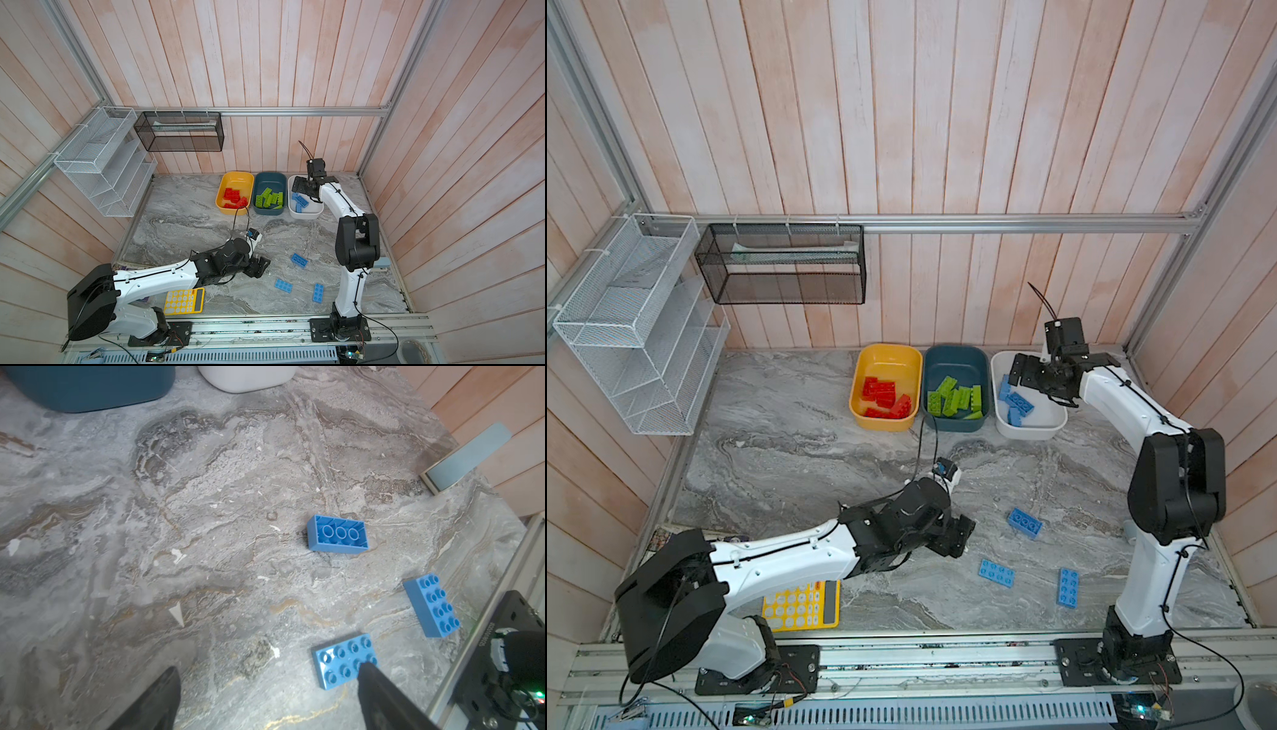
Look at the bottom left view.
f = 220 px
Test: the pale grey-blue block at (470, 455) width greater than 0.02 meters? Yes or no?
Yes
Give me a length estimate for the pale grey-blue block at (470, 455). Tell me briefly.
That's around 0.146 meters.
